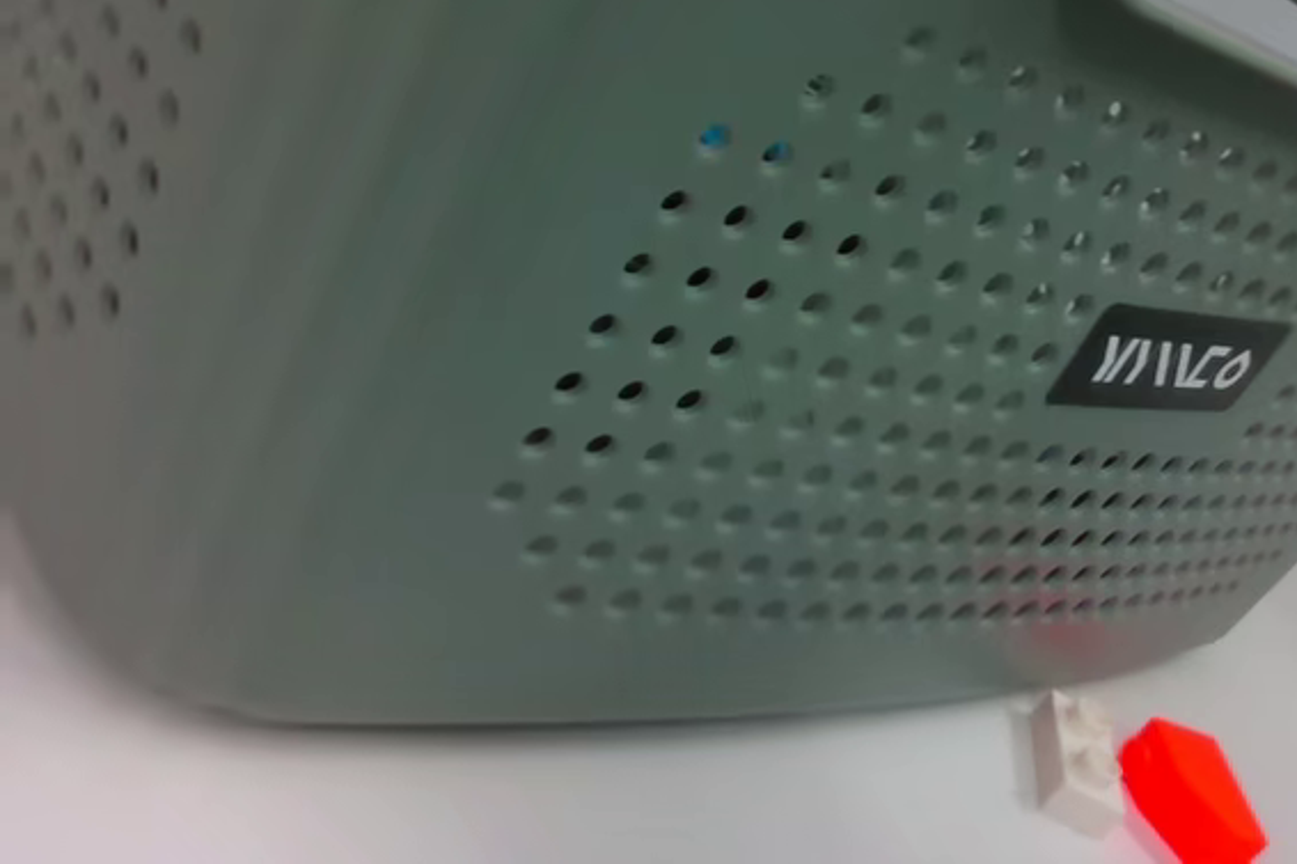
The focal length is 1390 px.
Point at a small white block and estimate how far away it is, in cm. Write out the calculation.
Pixel: (1068, 755)
Edges: (1035, 771), (1114, 757)
Size in pixels = sqrt((1114 - 1035)**2 + (771 - 757)**2) = 80 px
Physical size ~ 1.9 cm
Distance from the camera = focal length * physical size / size in pixels = 1390 * 1.9 / 80 = 33.0 cm
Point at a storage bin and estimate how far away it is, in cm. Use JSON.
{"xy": [688, 338], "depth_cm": 19.1}
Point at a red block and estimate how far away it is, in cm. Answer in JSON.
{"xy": [1192, 796], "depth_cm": 31.5}
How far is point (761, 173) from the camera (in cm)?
17.7
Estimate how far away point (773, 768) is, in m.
0.271
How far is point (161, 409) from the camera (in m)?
0.185
